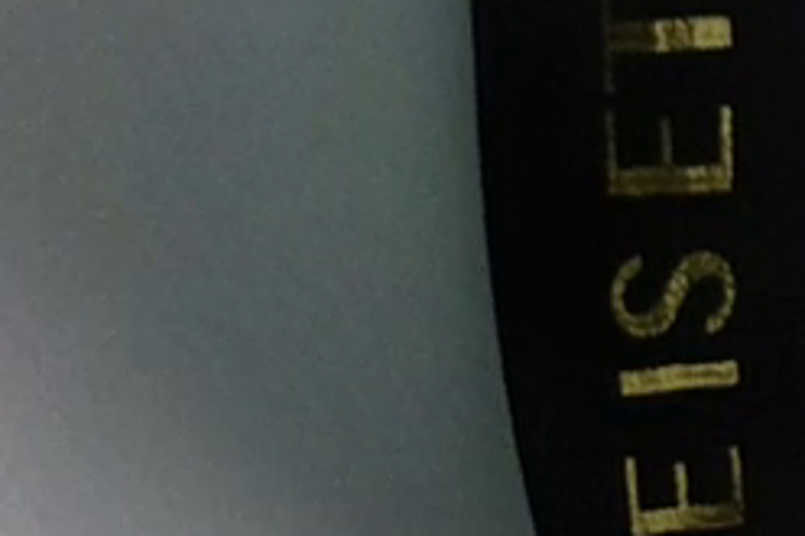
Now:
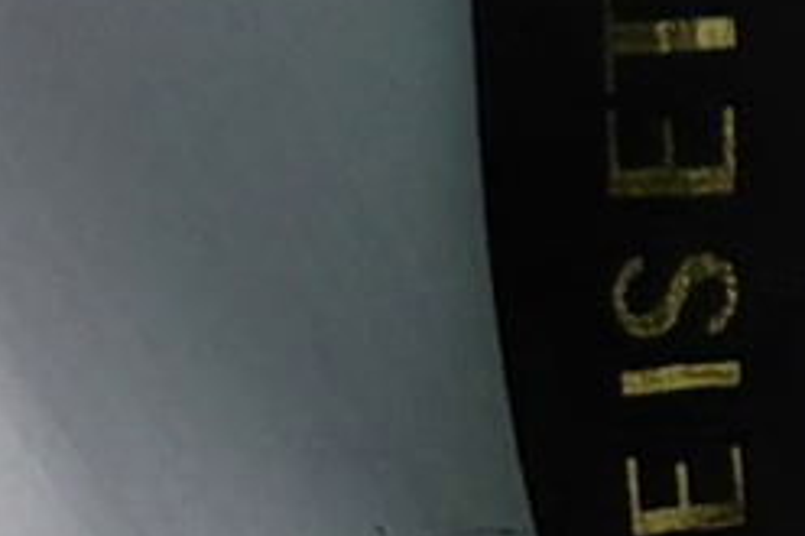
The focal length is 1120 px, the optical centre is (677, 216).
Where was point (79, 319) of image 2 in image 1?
[26, 364]
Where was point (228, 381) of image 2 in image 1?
[171, 424]
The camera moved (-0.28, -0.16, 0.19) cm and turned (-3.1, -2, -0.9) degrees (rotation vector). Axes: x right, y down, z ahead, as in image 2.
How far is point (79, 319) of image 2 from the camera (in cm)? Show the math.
Same point in image 1: (26, 364)
Lens distortion: too large to triangulate
Depth by eye ~ 9.0 cm
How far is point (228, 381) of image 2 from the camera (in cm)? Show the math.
Same point in image 1: (171, 424)
Lens distortion: too large to triangulate
Depth by eye ~ 9.0 cm
